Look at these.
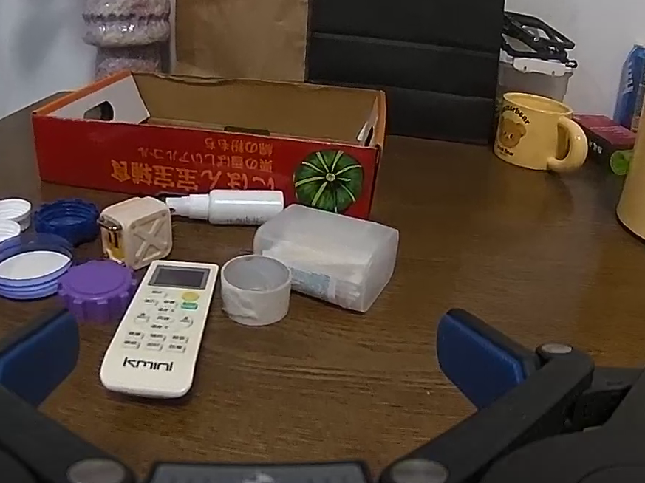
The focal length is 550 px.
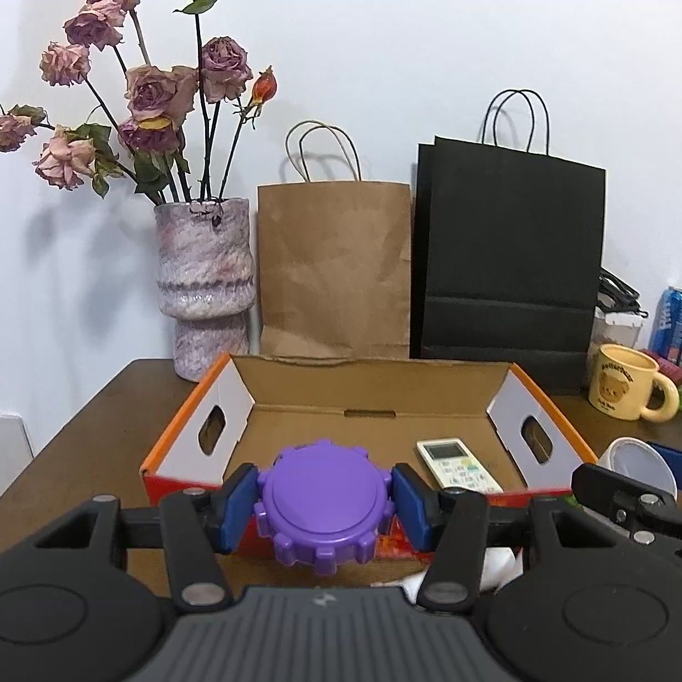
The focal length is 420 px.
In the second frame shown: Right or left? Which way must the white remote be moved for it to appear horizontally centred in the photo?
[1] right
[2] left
2
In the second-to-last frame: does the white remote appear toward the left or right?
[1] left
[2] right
1
